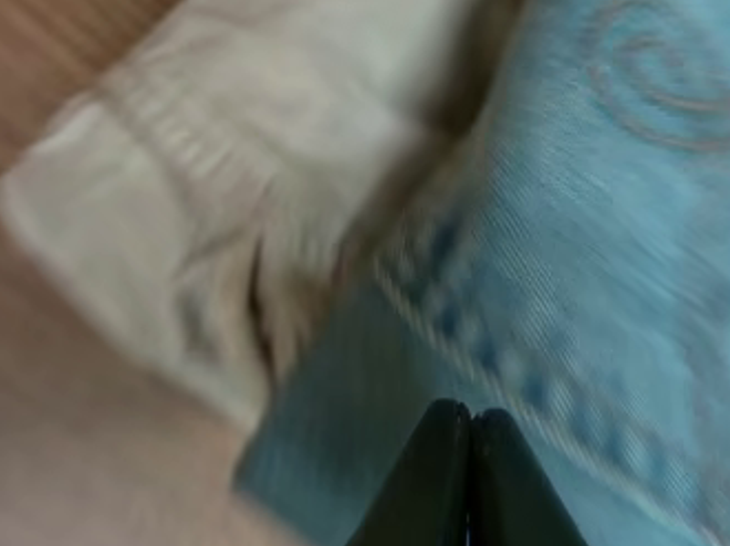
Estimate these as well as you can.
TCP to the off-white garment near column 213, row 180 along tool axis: 4.5 cm
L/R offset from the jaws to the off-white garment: Left: 4.6 cm
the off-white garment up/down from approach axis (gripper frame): Up: 1.6 cm
